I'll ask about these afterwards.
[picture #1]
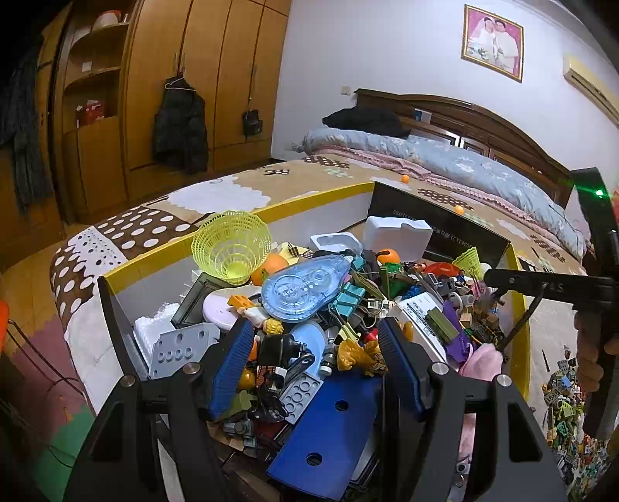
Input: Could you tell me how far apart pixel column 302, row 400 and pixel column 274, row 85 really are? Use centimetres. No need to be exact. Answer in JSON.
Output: {"answer_cm": 264}
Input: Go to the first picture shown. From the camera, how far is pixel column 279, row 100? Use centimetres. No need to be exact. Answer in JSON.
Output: {"answer_cm": 209}
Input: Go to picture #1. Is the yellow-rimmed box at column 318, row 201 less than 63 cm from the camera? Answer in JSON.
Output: {"answer": true}
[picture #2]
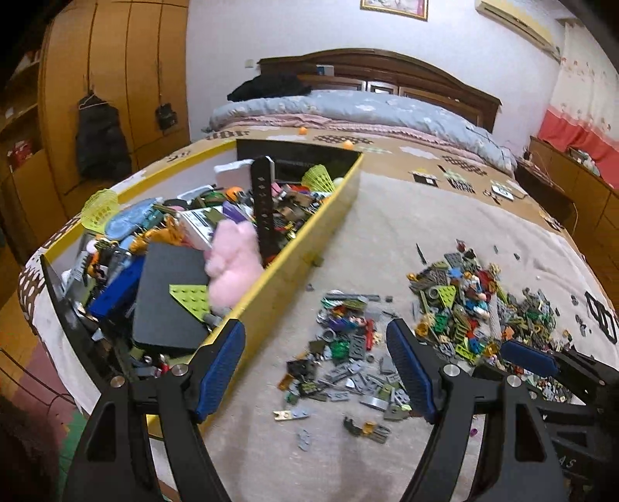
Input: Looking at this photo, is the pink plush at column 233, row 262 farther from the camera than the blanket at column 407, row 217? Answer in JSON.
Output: {"answer": false}
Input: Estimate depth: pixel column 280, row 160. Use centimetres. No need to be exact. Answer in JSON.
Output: {"answer_cm": 49}
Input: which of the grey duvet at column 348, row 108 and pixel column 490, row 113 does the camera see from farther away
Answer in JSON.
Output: {"answer": "pixel column 490, row 113"}
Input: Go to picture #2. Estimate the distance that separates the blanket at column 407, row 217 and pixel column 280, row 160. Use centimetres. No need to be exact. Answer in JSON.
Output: {"answer_cm": 29}
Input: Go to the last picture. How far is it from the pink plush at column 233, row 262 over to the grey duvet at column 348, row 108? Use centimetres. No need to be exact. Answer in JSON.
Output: {"answer_cm": 130}
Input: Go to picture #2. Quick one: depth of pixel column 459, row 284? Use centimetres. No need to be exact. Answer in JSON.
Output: {"answer_cm": 27}
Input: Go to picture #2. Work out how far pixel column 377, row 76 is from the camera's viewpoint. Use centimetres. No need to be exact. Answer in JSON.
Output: {"answer_cm": 144}
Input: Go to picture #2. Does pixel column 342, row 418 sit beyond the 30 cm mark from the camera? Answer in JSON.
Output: {"answer": false}
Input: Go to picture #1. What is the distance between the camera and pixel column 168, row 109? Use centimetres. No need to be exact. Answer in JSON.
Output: {"answer_cm": 113}
